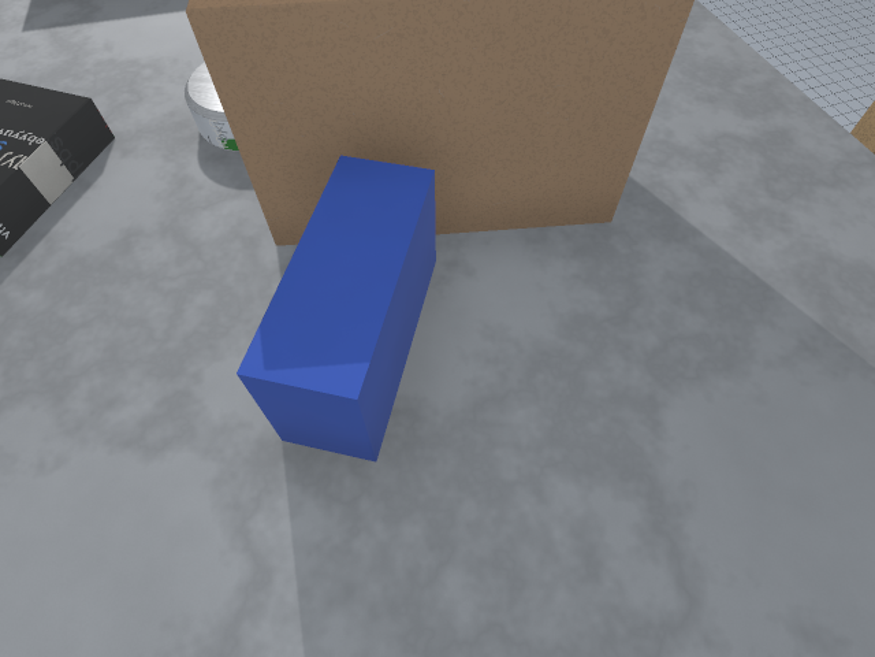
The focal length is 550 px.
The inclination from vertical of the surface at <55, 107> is 90 deg.
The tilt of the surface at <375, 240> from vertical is 90 deg.
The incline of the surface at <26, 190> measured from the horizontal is 90 deg.
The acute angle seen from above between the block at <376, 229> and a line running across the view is 77 deg.
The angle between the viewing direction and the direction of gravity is 32 deg.
